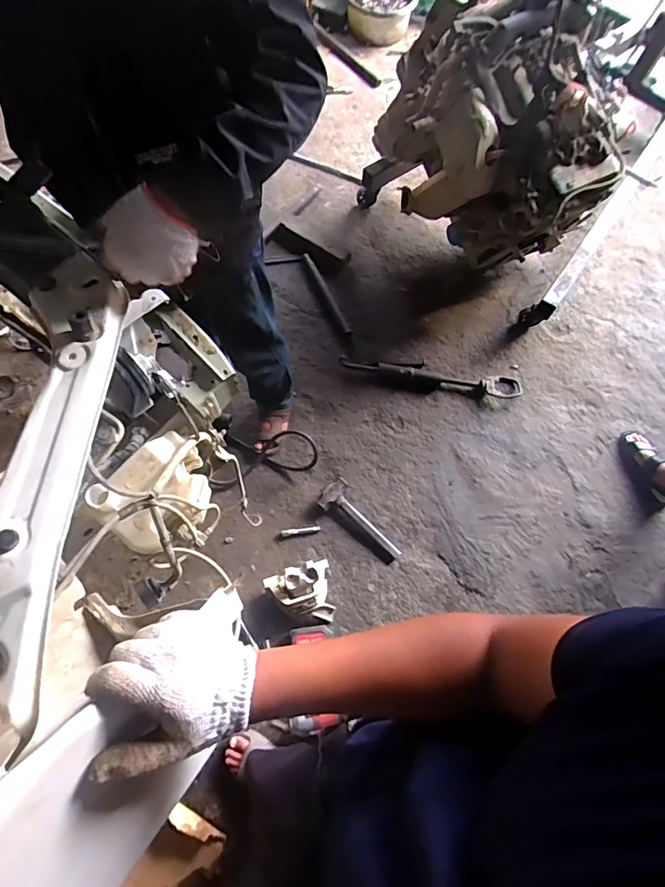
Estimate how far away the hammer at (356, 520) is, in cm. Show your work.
Edge pixels: (325, 486), (398, 559)
Physical span across the view ≈ 32.8 cm
Span in pixels = √((398 - 325)² + (559 - 486)²) = 103 px
Focal length ≈ 470 px
Distance from the camera = focal length × physical span / span in pixels = 470 × 32.8 / 103 = 149.7 cm
